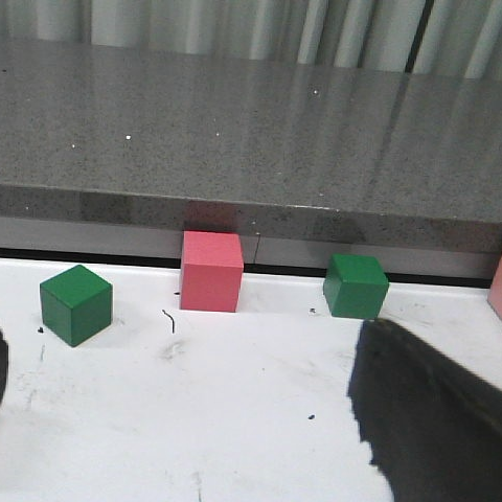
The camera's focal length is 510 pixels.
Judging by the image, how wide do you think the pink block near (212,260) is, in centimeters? A grasp on the pink block near (212,260) requires a jaw opening of about 6.1cm.
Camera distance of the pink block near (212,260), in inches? The distance between the lens and the pink block near (212,260) is 19.9in.
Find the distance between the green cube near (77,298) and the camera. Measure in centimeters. The green cube near (77,298) is at a depth of 45.7cm.
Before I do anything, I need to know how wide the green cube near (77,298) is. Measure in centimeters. The true width of the green cube near (77,298) is 7.3cm.
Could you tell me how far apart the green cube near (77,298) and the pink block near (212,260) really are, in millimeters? The distance separating the green cube near (77,298) and the pink block near (212,260) is roughly 134mm.
